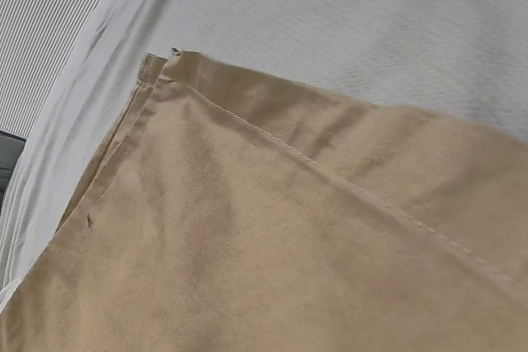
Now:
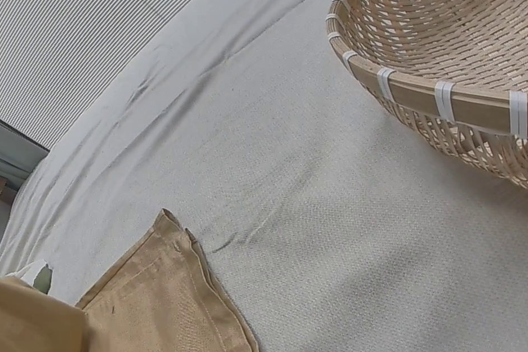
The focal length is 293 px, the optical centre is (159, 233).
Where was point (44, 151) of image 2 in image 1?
[23, 141]
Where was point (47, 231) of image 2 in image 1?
[22, 238]
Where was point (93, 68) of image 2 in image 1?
[54, 37]
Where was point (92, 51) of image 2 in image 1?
[48, 17]
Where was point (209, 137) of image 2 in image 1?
[199, 35]
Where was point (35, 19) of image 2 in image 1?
out of view
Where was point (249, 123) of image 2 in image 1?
out of view
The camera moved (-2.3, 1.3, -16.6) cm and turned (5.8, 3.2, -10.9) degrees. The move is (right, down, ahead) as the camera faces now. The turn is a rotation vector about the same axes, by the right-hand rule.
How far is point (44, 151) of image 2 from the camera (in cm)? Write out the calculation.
Same point in image 1: (23, 141)
Lens distortion: too large to triangulate
Depth ~ 131.6 cm
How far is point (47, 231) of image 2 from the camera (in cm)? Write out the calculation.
Same point in image 1: (22, 238)
Lens distortion: too large to triangulate
Depth ~ 67.7 cm
